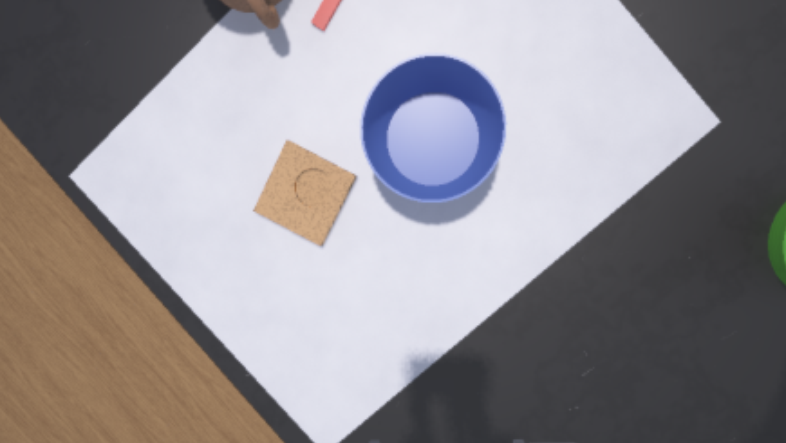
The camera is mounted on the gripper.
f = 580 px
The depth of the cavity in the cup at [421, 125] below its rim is 65 mm.
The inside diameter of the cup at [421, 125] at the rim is 91 mm.
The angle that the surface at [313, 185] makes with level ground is 0°.
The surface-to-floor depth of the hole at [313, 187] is 5 mm.
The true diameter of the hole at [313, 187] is 30 mm.
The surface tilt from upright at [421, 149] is 90°.
